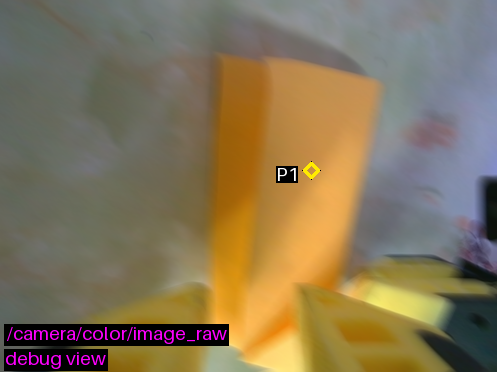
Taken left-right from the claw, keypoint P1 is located 2 cm right.
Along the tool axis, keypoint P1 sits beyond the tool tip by 4 cm.
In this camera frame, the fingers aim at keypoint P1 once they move up.
